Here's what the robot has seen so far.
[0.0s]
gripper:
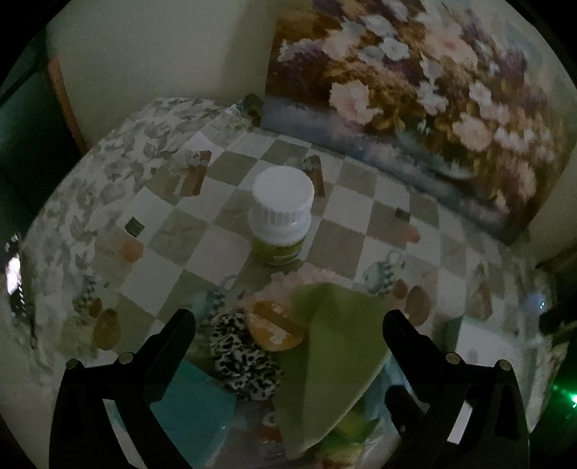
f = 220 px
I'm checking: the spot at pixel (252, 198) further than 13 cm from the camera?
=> Yes.
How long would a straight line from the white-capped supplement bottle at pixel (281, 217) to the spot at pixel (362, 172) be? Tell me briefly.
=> About 23.5 cm, straight-line.
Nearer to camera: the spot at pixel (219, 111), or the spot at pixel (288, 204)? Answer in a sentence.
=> It's the spot at pixel (288, 204).
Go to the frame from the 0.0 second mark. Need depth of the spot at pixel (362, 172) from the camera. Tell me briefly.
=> Looks like 33.6 cm.
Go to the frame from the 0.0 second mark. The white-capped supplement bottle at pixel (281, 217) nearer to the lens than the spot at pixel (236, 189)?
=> Yes.
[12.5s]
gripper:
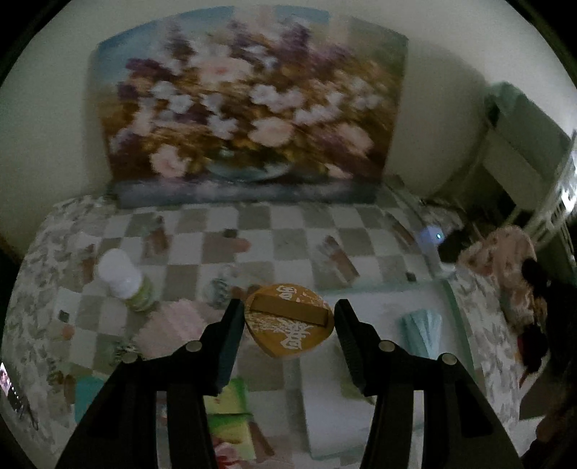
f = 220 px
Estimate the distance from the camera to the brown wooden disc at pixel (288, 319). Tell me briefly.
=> 10.9 cm or so.
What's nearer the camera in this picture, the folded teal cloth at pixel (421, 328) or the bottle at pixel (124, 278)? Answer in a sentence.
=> The bottle sits closer.
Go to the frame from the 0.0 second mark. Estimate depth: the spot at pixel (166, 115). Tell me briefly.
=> Somewhere near 39.2 cm.
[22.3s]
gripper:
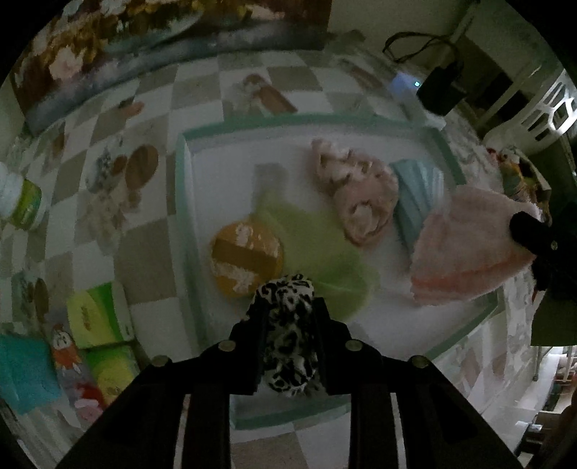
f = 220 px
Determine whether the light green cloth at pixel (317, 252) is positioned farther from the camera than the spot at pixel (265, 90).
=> No.
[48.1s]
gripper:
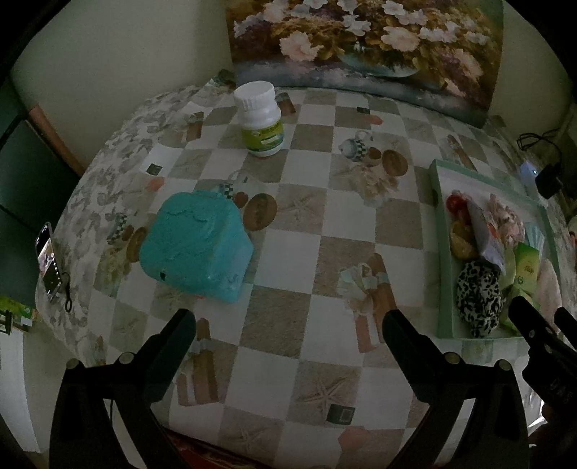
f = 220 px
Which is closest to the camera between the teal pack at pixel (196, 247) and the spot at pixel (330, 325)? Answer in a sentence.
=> The closer one is the teal pack at pixel (196, 247).
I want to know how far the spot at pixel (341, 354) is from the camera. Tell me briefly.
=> About 19.3 cm from the camera.
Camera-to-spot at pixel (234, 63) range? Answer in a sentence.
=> The depth is 35.3 cm.
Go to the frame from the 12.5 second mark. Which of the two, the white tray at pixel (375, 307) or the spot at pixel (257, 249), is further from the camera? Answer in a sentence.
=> The spot at pixel (257, 249) is farther.
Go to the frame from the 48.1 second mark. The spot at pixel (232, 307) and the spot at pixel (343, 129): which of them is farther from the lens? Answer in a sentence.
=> I'd go with the spot at pixel (343, 129).
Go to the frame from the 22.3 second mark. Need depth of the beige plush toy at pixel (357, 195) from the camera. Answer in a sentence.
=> The depth is 16.0 cm.
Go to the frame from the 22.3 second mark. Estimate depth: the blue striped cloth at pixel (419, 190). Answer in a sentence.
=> That's 17.5 cm.
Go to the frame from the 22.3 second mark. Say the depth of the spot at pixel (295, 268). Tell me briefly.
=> 15.1 cm from the camera.
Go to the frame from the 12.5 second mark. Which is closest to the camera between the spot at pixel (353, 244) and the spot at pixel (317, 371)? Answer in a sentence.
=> That's the spot at pixel (317, 371).
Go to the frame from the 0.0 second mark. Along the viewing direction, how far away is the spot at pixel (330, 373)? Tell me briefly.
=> Maybe 15.0 cm.
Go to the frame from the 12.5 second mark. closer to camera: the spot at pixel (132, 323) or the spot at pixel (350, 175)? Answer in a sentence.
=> It's the spot at pixel (132, 323).
